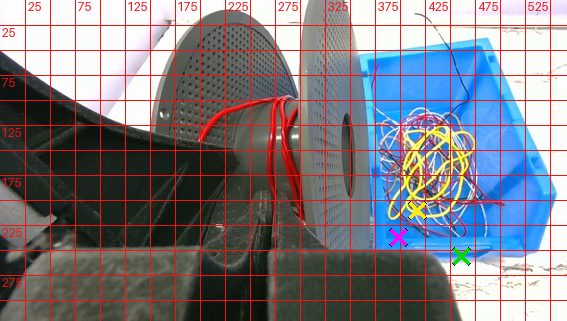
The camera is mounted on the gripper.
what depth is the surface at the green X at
12.3 inches

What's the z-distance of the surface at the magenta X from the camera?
13.9 inches

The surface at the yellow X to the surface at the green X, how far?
2.8 inches

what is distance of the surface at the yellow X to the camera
14.4 inches

